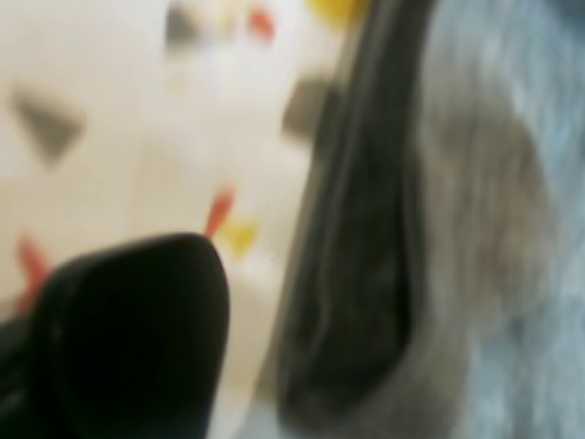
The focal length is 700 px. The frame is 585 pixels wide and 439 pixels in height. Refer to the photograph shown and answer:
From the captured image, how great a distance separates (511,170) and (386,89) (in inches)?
1.06

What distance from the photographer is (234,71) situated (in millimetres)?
122

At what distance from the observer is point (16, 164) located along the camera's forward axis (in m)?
0.115

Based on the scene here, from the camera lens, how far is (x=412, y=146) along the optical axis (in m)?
0.124

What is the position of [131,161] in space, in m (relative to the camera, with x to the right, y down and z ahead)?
(-0.022, -0.008, 0.118)

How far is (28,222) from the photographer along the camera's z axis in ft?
0.376

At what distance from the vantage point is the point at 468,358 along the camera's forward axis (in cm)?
12.0

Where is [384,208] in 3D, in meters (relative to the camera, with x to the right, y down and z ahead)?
(0.016, -0.002, 0.123)

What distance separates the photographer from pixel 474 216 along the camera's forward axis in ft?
0.410

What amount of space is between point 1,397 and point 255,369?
0.051 m

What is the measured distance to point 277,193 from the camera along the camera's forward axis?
0.398ft

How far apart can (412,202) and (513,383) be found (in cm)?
3.8

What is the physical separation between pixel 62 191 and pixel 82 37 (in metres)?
0.023

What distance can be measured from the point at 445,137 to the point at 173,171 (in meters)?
0.045

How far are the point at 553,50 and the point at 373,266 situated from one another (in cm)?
5.6

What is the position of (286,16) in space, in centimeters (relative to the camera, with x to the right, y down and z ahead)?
(0.0, -3.3, 12.5)

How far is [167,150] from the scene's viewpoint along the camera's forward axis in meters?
0.119

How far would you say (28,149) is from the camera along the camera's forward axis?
0.116m
